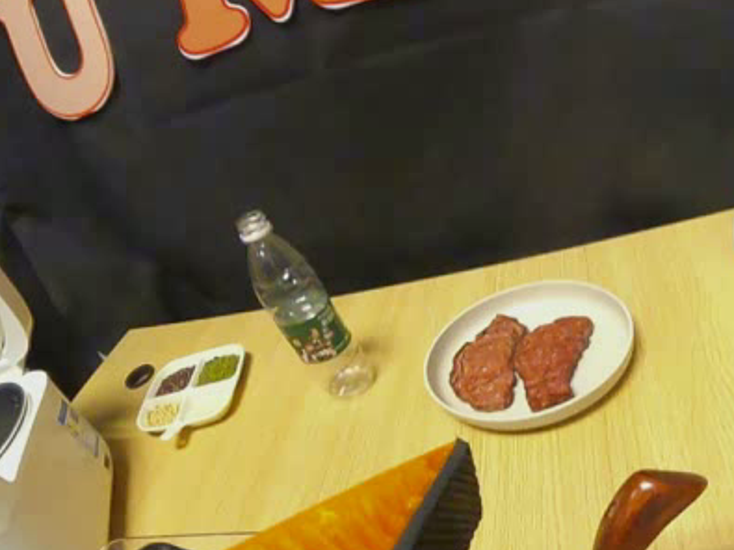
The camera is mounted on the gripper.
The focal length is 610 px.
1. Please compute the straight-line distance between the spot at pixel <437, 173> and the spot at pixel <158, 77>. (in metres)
0.446 metres
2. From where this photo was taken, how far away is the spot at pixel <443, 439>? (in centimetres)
50.5 centimetres
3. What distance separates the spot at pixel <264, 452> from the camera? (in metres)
0.602 metres
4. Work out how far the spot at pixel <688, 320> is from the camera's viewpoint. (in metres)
0.474 metres
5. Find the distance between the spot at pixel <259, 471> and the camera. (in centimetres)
57.8 centimetres
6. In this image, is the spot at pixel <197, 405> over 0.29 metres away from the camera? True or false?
true
